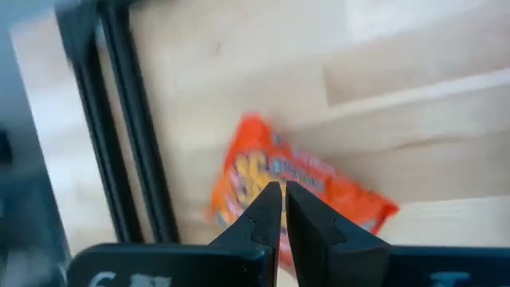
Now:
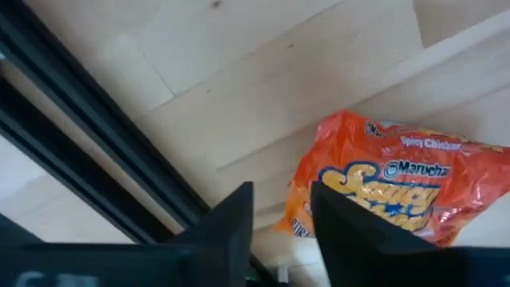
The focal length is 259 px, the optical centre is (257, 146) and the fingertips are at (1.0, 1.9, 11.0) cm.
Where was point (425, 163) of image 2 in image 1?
[303, 172]
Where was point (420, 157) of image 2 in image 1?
[300, 166]
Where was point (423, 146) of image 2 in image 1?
[306, 161]
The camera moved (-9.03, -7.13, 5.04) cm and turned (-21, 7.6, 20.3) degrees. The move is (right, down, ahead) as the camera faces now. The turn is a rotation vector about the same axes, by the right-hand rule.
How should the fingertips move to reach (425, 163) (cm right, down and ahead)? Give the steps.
Same point in image 1: (303, 172)
Lens distortion: small
With the camera's turn undone = (303, 172) rotated by (21, -7.6, -20.3) degrees = (259, 65)
Disparity in x = 259 - 425 = -166 px
Pixels from centre = 259 - 257 = 2 px
Depth = (focal length × move right - pixels from centre × move ahead) / disparity = (259 × (-9.03) - 2 × 5.04) / (-166) = (-2338.77 - 10.08) / (-166) = -2348.85 / (-166) = 14.1 cm
Right of the camera = (x - centre x) × depth / focal length = (425 - 257) × 14.1 / 259 = 9.1 cm
Down from the camera = (y - centre y) × depth / focal length = (163 - 146) × 14.1 / 259 = 0.9 cm
Offset = (right, down, depth) - fingertips = (9.1, 0.9, 14.1) - (1.0, 1.9, 11.0) = (8.1, -1.0, 3.1) cm
Would the fingertips close on that exact spot? no
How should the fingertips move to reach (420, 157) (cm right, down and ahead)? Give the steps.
Same point in image 1: (300, 166)
Lens distortion: small
With the camera's turn undone = (300, 166) rotated by (21, -7.6, -20.3) degrees = (254, 60)
Disparity in x = 254 - 420 = -166 px
Pixels from centre = 254 - 257 = -3 px
Depth = (focal length × move right - pixels from centre × move ahead) / disparity = (259 × (-9.03) - (-3) × 5.04) / (-166) = (-2338.77 - (-15.12)) / (-166) = -2323.65 / (-166) = 14.0 cm
Right of the camera = (x - centre x) × depth / focal length = (420 - 257) × 14.0 / 259 = 8.8 cm
Down from the camera = (y - centre y) × depth / focal length = (157 - 146) × 14.0 / 259 = 0.6 cm
Offset = (right, down, depth) - fingertips = (8.8, 0.6, 14.0) - (1.0, 1.9, 11.0) = (7.8, -1.3, 3.0) cm
Would the fingertips close on that exact spot? no
